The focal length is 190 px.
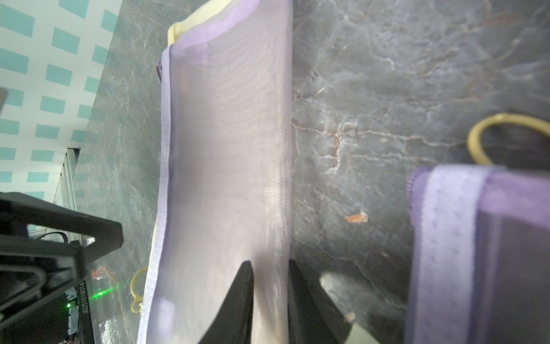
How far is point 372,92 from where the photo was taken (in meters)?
0.080

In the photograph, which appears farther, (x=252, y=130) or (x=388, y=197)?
(x=252, y=130)

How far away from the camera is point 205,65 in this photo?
13.2cm

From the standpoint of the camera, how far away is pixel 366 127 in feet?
0.265

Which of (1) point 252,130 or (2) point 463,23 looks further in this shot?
(1) point 252,130

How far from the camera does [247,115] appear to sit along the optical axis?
111 millimetres

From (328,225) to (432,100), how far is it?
0.196ft

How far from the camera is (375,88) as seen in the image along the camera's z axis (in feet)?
0.261

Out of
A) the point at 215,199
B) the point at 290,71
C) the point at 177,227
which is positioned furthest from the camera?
the point at 177,227

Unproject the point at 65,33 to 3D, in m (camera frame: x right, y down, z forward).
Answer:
(-0.336, -0.203, 0.314)

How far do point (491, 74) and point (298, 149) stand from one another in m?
0.070

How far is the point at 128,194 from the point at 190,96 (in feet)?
0.497

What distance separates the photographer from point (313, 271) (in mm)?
90

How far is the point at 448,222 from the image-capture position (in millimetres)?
48

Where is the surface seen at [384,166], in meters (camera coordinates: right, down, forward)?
(0.045, 0.000, 0.076)

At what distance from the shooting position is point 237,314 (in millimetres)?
64

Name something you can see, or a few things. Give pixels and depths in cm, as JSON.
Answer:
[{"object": "pencil pouch", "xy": [227, 149], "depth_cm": 11.8}]

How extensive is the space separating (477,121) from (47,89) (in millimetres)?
556
